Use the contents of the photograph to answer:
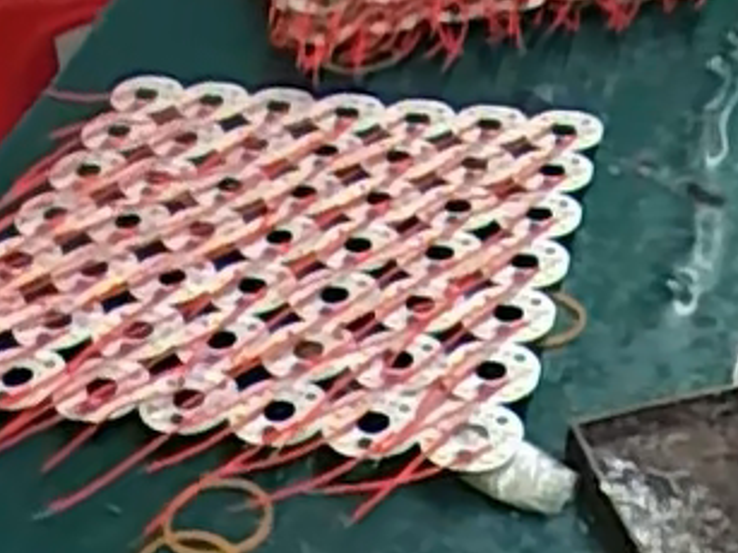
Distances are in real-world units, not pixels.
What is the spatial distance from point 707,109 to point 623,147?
0.143ft

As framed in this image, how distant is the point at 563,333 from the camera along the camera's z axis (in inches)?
17.99

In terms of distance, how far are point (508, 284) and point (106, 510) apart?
0.158m

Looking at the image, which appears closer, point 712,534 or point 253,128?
point 712,534

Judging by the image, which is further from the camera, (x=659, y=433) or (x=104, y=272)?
(x=104, y=272)

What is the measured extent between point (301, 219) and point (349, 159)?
46 millimetres

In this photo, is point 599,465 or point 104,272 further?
point 104,272

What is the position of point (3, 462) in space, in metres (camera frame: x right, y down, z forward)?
(-0.113, 0.057, 0.416)

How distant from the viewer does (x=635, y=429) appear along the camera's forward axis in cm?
41.1

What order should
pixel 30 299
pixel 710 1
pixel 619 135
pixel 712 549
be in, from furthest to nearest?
pixel 710 1 → pixel 619 135 → pixel 30 299 → pixel 712 549

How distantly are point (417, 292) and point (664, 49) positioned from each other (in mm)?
207

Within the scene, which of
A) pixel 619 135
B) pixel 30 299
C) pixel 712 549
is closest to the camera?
pixel 712 549

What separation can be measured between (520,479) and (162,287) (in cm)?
15.2

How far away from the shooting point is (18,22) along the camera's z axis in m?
1.267

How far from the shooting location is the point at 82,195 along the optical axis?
0.528 meters

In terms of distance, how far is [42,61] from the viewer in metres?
1.292

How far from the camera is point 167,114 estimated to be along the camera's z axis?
57.4 cm

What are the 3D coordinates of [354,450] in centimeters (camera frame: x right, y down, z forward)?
(-0.4, 5.2, 40.6)

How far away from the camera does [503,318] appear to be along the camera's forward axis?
455mm

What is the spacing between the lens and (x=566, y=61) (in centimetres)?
59.0

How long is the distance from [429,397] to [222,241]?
0.117 m

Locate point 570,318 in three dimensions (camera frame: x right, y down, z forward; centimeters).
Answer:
(6.9, 1.4, 46.4)

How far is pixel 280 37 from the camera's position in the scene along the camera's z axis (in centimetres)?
60.3
